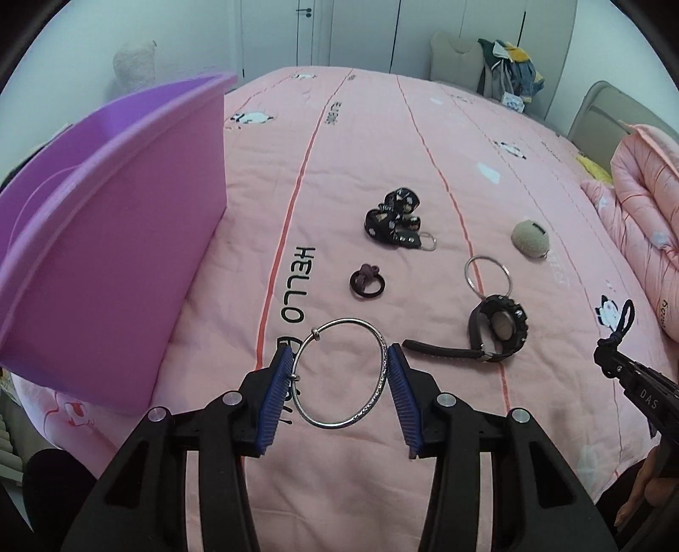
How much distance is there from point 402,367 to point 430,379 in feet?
0.045

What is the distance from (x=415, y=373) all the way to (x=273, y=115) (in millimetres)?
670

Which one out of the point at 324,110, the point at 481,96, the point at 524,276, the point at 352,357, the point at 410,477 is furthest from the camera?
the point at 481,96

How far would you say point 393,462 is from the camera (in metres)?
0.175

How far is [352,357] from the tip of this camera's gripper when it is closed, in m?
0.106

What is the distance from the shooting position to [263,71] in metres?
2.111

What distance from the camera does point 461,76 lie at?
1.329 meters

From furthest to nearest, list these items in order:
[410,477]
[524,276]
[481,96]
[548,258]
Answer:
1. [481,96]
2. [548,258]
3. [524,276]
4. [410,477]

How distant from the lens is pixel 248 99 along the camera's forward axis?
0.624 meters

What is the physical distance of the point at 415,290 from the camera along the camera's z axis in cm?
28.0

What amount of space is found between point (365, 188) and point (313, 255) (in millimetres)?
156

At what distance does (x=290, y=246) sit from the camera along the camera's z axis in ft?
0.990

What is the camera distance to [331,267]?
288 millimetres

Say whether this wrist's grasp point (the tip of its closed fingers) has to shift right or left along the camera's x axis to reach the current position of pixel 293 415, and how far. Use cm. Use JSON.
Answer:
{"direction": "left", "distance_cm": 3.9}

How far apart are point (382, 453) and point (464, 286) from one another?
0.688 ft

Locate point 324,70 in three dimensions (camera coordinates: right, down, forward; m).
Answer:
(-0.081, -1.078, 0.989)

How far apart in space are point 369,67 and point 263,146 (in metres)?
1.976

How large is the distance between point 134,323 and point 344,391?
181mm

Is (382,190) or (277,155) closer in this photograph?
(382,190)

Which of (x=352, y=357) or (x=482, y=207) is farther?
(x=482, y=207)

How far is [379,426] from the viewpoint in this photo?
0.194 meters

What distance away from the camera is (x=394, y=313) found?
0.261m

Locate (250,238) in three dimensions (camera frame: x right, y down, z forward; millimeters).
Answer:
(-110, -55, 302)

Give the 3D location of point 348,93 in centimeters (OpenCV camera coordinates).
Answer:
(2.8, -65.1, 71.8)

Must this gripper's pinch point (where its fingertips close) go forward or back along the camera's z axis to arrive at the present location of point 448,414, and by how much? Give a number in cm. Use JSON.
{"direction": "back", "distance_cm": 6.2}

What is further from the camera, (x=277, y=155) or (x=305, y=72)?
(x=305, y=72)

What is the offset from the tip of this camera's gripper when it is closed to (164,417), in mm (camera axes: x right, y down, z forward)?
(-57, 8, -68)
